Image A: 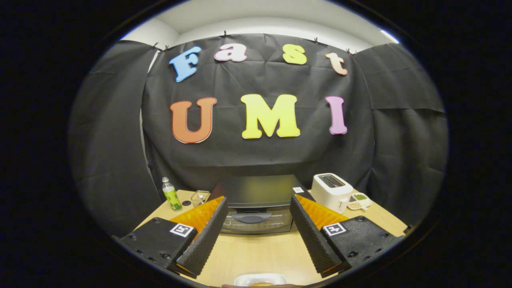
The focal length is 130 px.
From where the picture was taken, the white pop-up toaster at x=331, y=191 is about 16.4 inches away.
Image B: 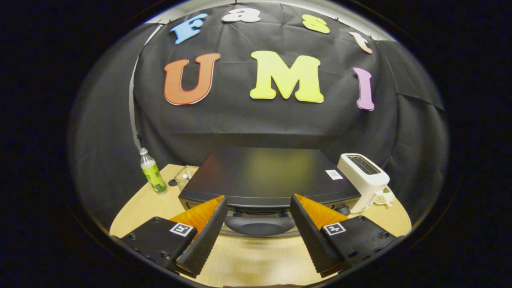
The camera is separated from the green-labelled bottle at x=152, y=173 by 12.8 inches.
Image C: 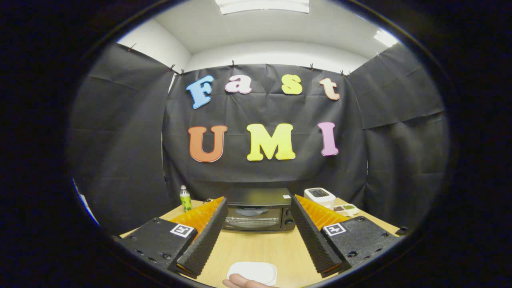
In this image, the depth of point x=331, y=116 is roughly 37.9 inches.
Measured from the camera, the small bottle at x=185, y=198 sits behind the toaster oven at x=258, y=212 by 6.2 inches.
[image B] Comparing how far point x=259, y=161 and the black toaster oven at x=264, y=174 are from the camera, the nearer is the black toaster oven at x=264, y=174.
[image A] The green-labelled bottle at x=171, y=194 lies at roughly 17.6 inches from the camera.
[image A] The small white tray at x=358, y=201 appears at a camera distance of 18.6 inches.
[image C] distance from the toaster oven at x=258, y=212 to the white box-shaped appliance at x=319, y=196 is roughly 12.5 inches
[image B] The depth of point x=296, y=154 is 13.3 inches.
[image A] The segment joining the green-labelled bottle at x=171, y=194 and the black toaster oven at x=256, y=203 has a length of 15.7 inches.
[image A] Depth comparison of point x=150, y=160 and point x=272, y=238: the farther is point x=150, y=160.
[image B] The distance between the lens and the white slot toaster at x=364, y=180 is 10.3 inches.
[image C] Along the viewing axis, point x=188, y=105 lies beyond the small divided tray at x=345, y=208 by 16.2 inches.
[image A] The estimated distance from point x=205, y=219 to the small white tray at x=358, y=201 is 28.1 inches.
